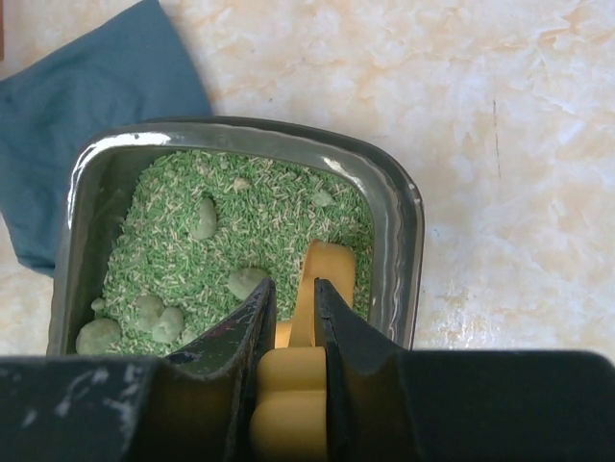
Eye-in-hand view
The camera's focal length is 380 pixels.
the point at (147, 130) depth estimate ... 23.2 cm
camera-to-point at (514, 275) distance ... 30.0 cm
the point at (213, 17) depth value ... 35.7 cm
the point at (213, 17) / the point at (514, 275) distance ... 35.5 cm
